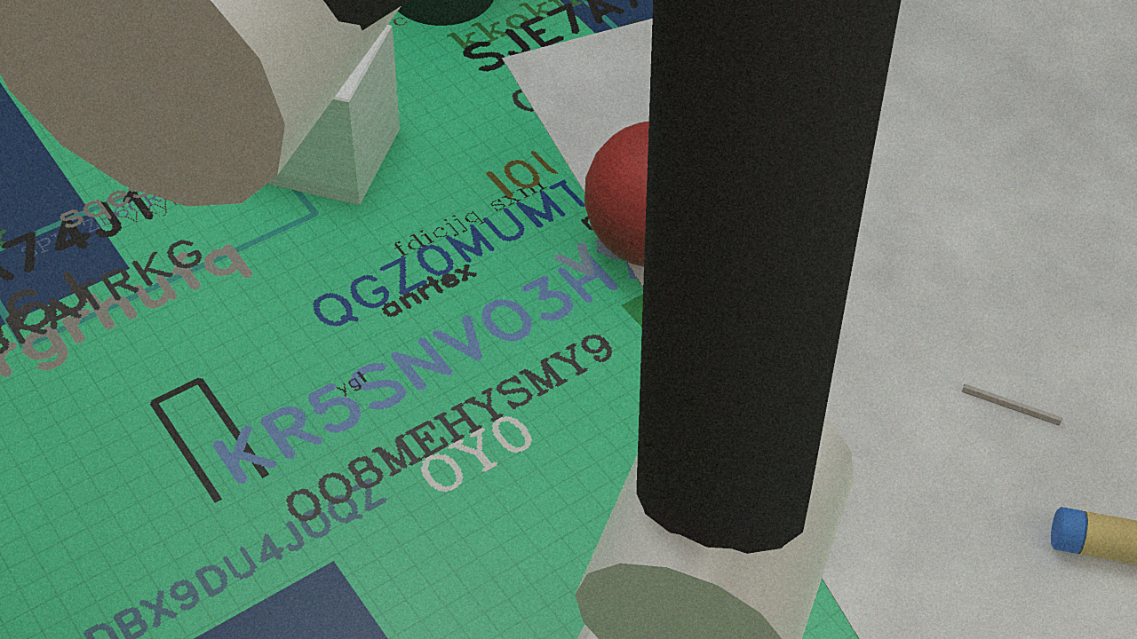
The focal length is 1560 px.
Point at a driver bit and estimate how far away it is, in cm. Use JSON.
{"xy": [1012, 405], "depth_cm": 69.0}
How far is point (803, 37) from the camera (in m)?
0.309
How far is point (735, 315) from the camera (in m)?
0.373
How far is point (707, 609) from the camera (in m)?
0.454
